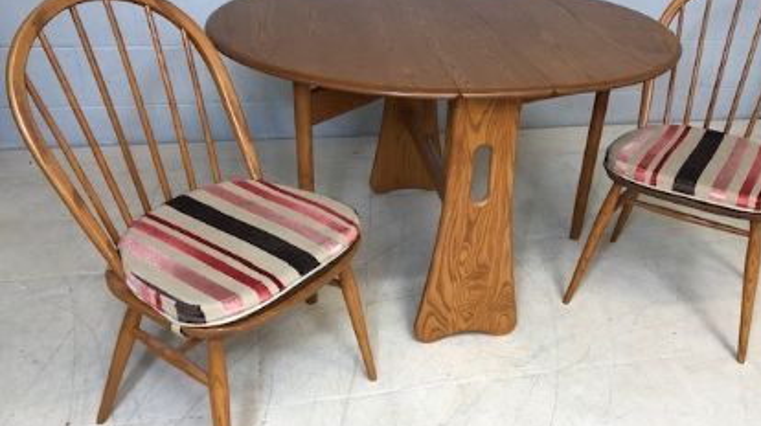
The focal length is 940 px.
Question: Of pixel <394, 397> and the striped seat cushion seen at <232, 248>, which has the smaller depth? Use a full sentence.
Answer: The nearer to the camera, of pixel <394, 397> and the striped seat cushion seen at <232, 248>, is the striped seat cushion seen at <232, 248>.

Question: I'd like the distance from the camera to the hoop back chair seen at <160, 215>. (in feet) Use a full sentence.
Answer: The z-distance from the camera to the hoop back chair seen at <160, 215> is 5.7ft.

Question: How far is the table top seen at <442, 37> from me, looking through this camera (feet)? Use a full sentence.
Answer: In camera coordinates, the table top seen at <442, 37> has a depth of 6.2ft.

